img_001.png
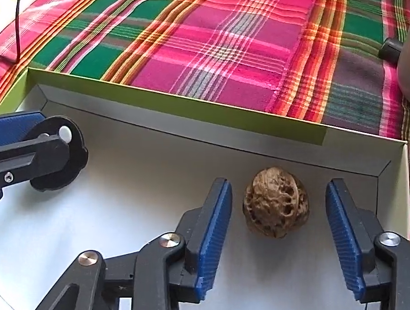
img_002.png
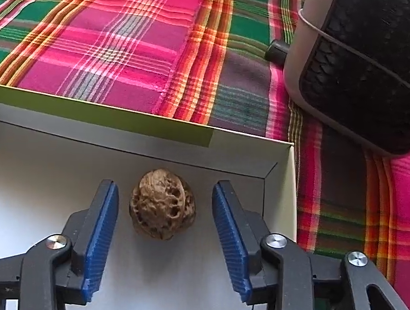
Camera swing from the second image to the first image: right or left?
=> left
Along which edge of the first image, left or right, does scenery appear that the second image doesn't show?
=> left
